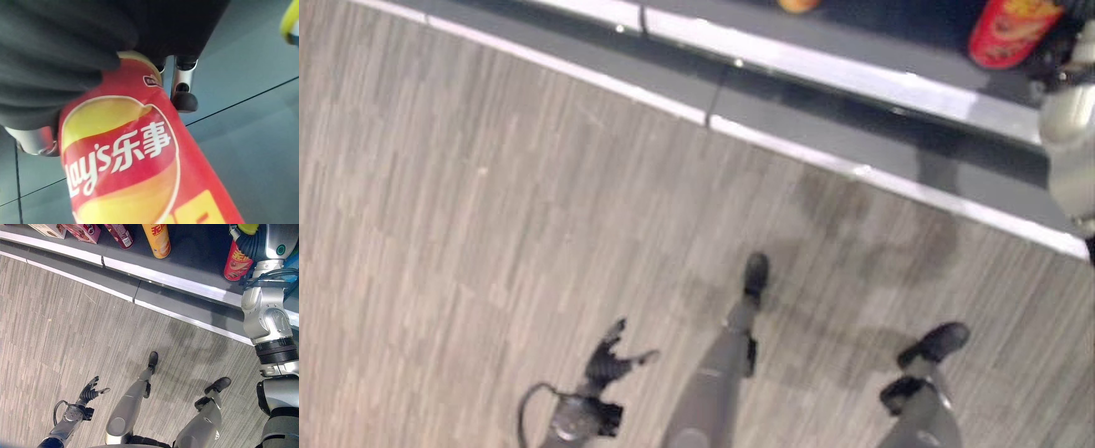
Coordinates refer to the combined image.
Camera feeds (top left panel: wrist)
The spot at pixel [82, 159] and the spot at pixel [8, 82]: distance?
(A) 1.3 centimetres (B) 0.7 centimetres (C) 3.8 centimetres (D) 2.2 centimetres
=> C
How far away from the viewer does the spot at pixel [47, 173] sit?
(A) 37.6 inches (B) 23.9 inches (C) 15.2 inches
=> C
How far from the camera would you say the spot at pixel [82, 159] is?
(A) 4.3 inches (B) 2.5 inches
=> B
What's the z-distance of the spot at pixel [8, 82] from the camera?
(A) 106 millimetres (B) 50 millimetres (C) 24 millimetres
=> B
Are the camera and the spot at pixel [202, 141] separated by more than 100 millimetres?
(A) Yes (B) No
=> A
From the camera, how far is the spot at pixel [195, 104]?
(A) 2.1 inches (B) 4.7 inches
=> B
